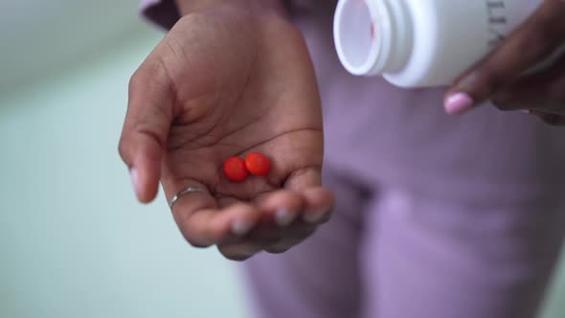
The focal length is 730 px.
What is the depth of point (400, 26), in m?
0.343
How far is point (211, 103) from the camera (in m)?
0.374
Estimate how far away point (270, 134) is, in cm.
38.8
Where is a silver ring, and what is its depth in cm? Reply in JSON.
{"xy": [183, 193], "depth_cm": 34.4}
